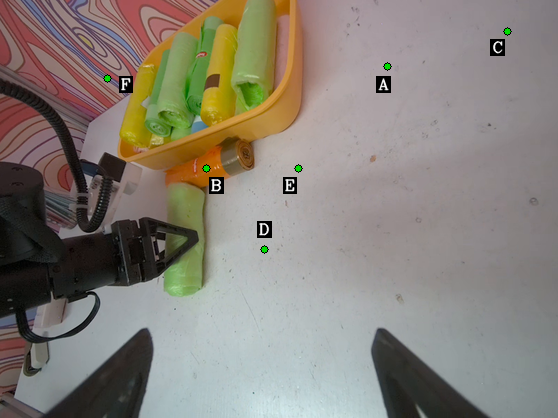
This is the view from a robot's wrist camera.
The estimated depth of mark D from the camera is 30.2 centimeters.
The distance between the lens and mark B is 33.9 centimeters.
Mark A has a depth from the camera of 29.9 centimeters.
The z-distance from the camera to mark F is 62.9 centimeters.
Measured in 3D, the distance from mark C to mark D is 32.9 centimeters.
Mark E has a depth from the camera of 31.5 centimeters.
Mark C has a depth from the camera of 25.1 centimeters.
